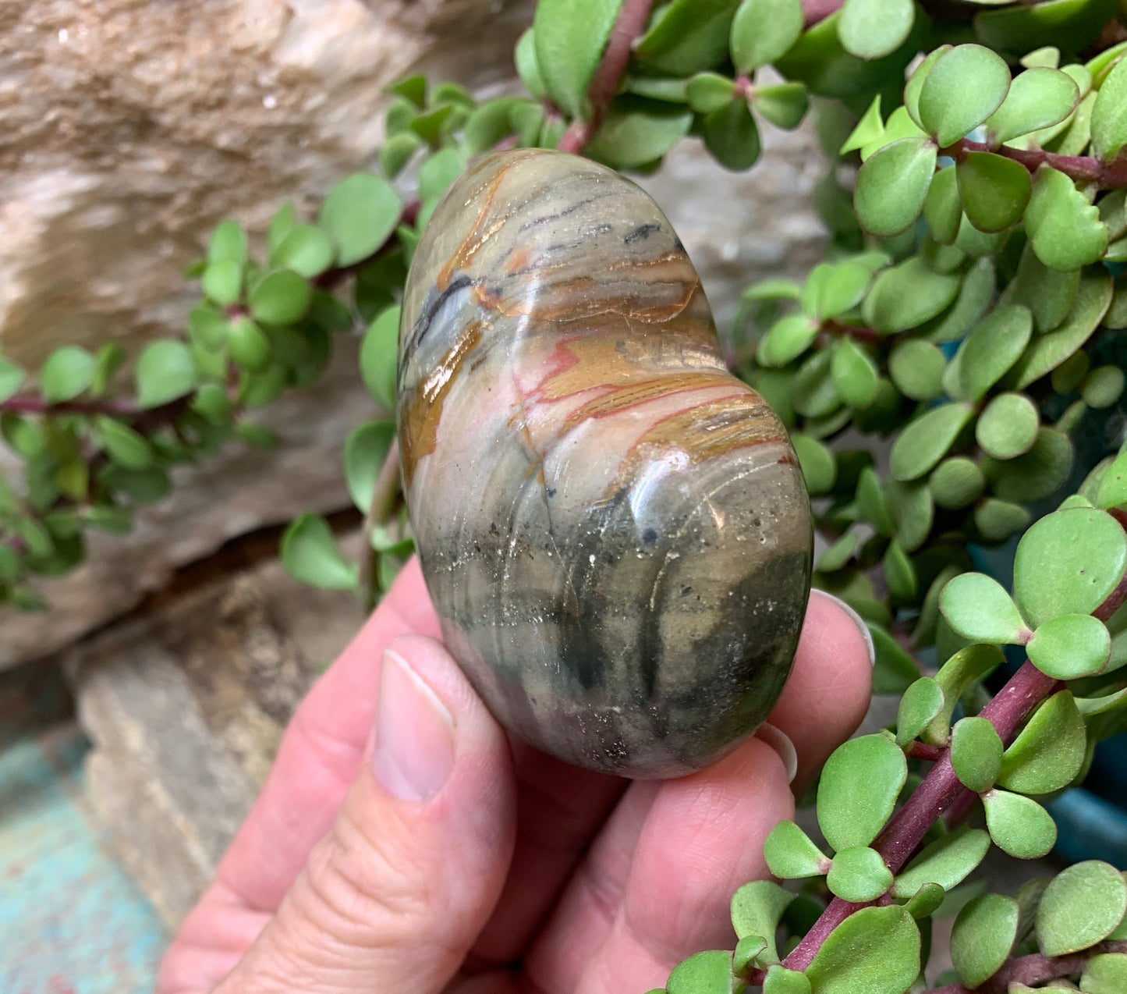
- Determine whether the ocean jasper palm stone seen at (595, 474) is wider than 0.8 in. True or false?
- true
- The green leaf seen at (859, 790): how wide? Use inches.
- 0.3 in
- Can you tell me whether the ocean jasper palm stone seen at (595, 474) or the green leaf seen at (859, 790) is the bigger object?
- the ocean jasper palm stone
